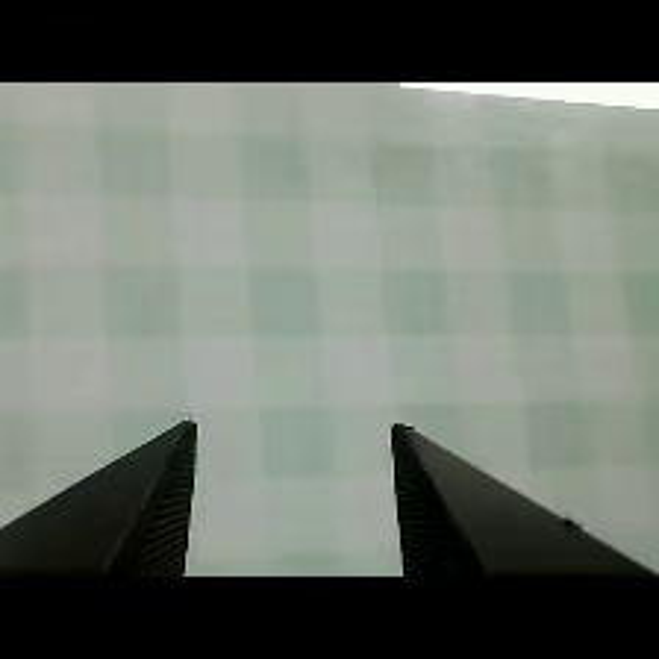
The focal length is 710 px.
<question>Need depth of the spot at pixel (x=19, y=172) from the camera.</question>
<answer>That's 14.8 inches.</answer>
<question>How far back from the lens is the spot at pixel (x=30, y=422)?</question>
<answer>Looks like 14.0 inches.</answer>
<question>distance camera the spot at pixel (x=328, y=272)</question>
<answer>Close to 15.8 inches.</answer>
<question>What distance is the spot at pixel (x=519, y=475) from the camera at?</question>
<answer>Approximately 15.8 inches.</answer>
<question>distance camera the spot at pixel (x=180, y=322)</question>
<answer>Somewhere near 14.9 inches.</answer>
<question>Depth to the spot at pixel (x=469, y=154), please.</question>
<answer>17.0 inches or so.</answer>
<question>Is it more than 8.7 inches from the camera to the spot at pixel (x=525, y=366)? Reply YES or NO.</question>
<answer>YES</answer>
